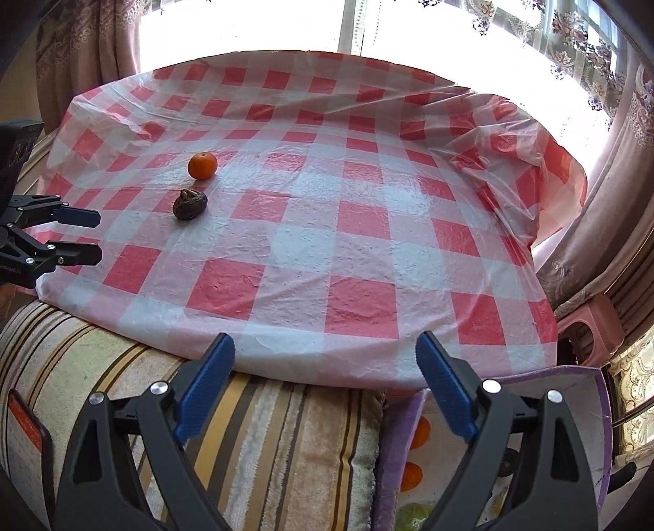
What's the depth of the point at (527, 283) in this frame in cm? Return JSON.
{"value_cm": 23.5}

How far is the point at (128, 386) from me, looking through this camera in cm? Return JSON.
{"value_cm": 11.6}

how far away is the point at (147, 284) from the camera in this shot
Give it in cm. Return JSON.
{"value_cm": 18.9}

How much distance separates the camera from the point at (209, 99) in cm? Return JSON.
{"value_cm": 45.3}

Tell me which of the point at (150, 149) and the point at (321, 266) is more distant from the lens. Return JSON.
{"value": "point at (150, 149)"}

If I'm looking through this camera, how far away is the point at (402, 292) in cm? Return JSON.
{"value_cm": 21.1}

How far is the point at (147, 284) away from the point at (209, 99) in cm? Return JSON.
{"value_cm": 50.6}

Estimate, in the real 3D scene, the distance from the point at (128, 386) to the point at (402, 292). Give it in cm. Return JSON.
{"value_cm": 22.8}

